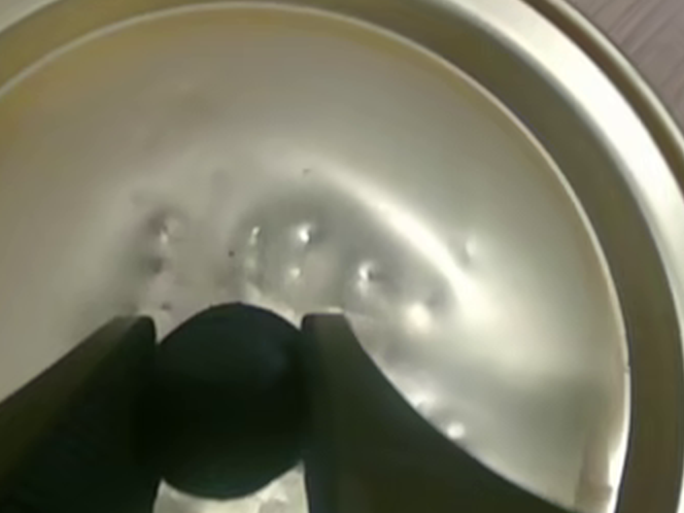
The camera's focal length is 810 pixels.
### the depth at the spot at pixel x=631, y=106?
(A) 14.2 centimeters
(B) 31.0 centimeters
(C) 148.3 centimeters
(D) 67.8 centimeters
A

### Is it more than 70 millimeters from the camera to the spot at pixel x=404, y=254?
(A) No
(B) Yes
B

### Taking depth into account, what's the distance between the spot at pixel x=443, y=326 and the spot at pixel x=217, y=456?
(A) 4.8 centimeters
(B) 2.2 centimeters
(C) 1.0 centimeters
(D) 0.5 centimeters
A

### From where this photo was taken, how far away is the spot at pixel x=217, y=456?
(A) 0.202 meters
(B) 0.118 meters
B

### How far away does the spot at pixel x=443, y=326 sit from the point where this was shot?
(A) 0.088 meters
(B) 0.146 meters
B

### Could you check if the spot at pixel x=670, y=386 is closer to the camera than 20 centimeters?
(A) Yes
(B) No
A

